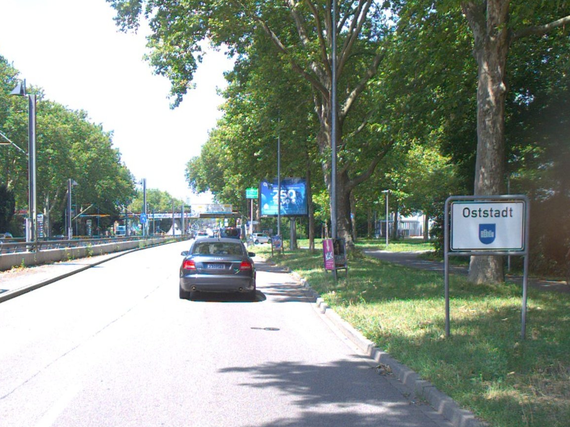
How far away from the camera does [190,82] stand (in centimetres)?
3190

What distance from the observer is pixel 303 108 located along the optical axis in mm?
47085

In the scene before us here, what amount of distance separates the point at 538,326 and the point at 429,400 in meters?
4.47

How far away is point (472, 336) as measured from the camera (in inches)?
411

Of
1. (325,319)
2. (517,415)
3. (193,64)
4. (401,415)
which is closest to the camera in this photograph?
(517,415)

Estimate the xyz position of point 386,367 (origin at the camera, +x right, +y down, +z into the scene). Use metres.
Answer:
(1.20, 1.74, 9.45)

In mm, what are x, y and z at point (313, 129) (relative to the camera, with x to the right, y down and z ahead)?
(1703, -4876, 48752)

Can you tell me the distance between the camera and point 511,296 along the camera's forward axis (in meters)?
17.2

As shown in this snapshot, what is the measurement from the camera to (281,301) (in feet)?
63.3

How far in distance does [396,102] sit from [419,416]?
22550 millimetres

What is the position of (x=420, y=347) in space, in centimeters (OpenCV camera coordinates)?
(168, 159, 997)

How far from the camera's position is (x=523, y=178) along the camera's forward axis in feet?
149

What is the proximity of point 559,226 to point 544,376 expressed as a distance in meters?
31.5

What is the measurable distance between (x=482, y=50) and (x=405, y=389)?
1190 cm

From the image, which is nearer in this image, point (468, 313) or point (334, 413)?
point (334, 413)

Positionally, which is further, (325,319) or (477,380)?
(325,319)

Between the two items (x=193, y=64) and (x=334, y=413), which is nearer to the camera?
(x=334, y=413)

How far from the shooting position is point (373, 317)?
45.0ft

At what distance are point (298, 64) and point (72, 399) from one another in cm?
2981

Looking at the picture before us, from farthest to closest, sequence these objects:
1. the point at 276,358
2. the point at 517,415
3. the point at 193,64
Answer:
the point at 193,64
the point at 276,358
the point at 517,415

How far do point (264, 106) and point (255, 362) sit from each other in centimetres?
3986

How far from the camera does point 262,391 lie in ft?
26.2

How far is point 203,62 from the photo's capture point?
3248 cm
